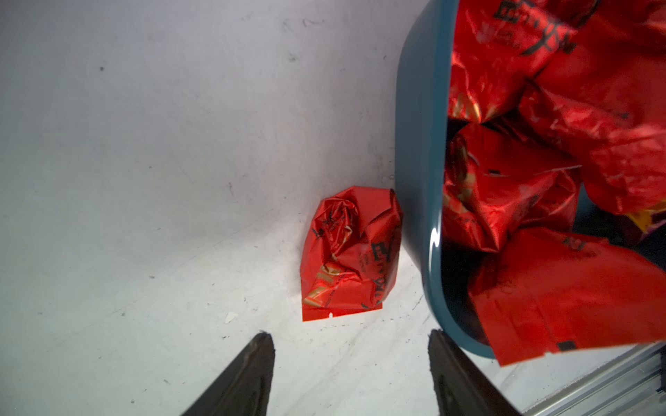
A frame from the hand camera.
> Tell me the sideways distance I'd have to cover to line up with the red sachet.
right by 0.6 cm
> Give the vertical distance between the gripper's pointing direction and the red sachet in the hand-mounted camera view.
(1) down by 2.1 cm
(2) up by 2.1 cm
(2) up by 2.1 cm
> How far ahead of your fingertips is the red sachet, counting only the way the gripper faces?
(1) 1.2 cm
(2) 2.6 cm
(2) 2.6 cm
